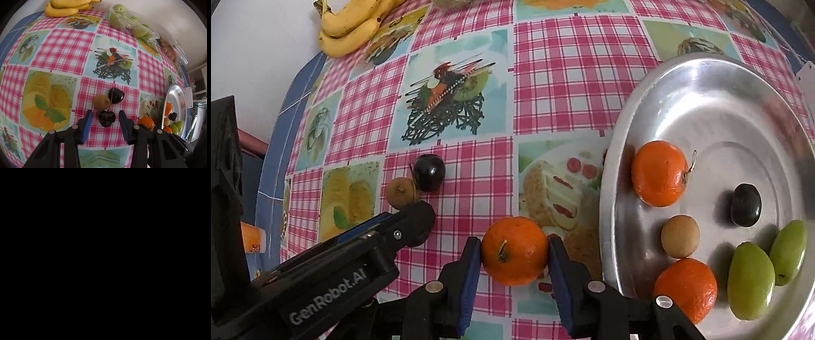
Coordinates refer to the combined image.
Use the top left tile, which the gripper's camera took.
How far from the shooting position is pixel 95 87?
0.14m

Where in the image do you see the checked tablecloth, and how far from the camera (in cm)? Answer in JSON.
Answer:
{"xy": [62, 51], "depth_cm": 13.4}

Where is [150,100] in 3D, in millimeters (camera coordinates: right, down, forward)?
(112, 23, 173)

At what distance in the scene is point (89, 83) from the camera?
0.14 m

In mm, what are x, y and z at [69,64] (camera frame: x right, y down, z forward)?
(-66, -50, 134)

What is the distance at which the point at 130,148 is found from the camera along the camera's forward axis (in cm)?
13.4

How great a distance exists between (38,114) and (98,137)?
11.7 cm

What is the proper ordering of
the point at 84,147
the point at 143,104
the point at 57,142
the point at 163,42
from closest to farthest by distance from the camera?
the point at 57,142, the point at 84,147, the point at 143,104, the point at 163,42

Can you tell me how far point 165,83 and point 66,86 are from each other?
28.4 centimetres

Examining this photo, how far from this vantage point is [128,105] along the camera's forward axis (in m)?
0.15

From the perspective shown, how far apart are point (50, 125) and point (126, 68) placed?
0.19 meters

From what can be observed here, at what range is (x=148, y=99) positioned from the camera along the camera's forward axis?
0.17 m

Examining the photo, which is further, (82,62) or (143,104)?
(143,104)

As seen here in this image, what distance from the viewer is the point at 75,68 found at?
0.446 ft

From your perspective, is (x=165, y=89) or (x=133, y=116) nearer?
(x=133, y=116)

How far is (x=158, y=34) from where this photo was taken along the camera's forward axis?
0.18 meters

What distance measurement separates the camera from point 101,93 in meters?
0.14

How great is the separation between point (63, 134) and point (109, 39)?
0.21 metres
